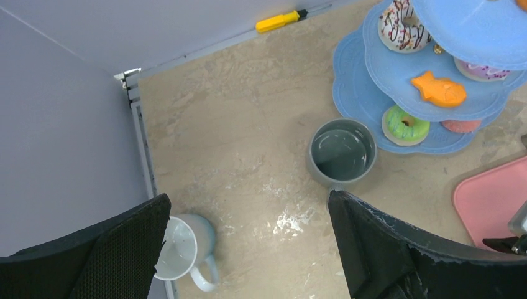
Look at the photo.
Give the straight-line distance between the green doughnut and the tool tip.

33.0 cm.

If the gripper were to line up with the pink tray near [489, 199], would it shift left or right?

Right.

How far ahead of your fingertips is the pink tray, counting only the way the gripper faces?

13.3 cm.

